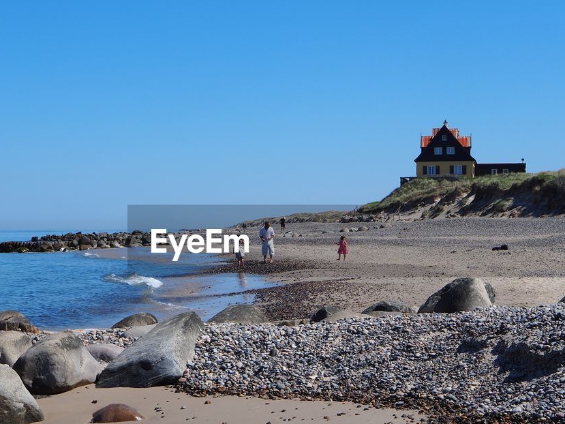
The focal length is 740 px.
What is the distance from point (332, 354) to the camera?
9.70m

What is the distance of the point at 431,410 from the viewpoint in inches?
295

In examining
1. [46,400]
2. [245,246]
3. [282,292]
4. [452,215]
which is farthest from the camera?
[452,215]

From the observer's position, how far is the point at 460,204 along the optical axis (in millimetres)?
58808

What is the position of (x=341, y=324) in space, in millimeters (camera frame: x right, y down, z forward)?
(870, 1679, 10946)

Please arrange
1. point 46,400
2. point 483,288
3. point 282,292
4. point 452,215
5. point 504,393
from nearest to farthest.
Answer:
point 504,393
point 46,400
point 483,288
point 282,292
point 452,215

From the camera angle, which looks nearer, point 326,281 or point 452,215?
point 326,281

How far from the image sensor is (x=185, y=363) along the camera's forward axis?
9603mm

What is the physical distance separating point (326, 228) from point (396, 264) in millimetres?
33930

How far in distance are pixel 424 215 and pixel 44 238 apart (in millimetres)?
39428

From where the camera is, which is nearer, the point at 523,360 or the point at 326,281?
the point at 523,360

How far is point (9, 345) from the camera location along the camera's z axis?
10.5 metres

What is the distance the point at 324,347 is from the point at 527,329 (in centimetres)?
262

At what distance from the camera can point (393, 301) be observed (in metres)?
14.4

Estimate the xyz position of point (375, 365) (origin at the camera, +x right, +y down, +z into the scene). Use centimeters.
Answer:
(115, 191, 913)

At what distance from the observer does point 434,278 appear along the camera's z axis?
20938 millimetres

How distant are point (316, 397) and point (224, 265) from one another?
26.0 metres

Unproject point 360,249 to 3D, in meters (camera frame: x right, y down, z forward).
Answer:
(3.71, 1.79, 35.41)

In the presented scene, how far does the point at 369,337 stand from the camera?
1018 centimetres

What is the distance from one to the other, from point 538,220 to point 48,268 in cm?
2802

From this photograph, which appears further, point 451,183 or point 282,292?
point 451,183

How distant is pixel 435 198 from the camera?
6425cm

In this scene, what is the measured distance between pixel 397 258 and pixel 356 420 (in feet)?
72.9
